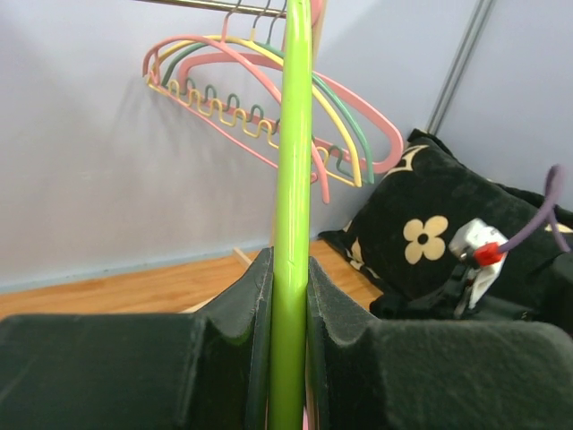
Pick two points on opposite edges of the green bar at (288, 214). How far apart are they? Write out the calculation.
True size ≈ 1.1 cm
Endpoints: (276, 214), (309, 215)
Size in pixels = √((309 − 276)² + (215 − 214)²) = 33 px
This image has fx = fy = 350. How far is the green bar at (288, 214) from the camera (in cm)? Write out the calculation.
Distance from the camera = focal length × true size / size in pixels = 350 × 1.1 / 33 = 11.7 cm
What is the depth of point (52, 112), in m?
0.568
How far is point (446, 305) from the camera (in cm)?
37.1
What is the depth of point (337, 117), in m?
0.438
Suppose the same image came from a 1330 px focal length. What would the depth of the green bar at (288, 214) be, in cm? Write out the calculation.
Distance from the camera = focal length × true size / size in pixels = 1330 × 1.1 / 33 = 44.3 cm
